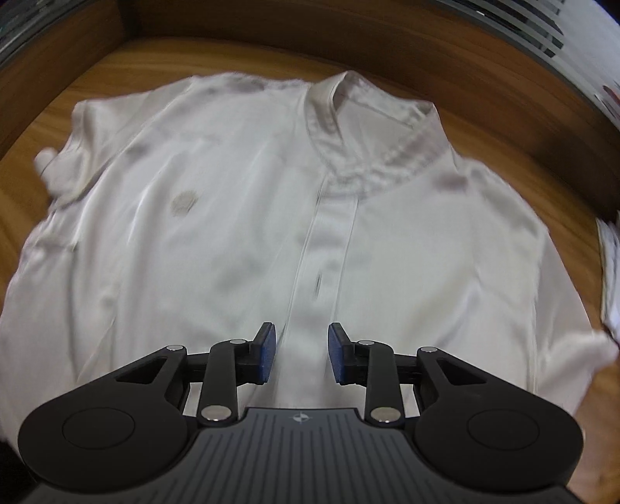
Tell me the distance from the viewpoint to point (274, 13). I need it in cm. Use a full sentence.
The z-distance from the camera to point (274, 13) is 30 centimeters.
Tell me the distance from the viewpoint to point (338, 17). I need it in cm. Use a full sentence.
The z-distance from the camera to point (338, 17) is 27 centimeters.
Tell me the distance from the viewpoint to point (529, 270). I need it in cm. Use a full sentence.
The z-distance from the camera to point (529, 270) is 23 centimeters.
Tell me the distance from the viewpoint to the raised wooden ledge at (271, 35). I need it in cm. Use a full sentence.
The z-distance from the camera to the raised wooden ledge at (271, 35) is 34 centimeters.
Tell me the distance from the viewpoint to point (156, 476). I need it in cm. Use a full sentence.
The z-distance from the camera to point (156, 476) is 4 centimeters.
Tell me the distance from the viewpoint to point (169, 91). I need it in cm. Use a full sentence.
The z-distance from the camera to point (169, 91) is 29 centimeters.
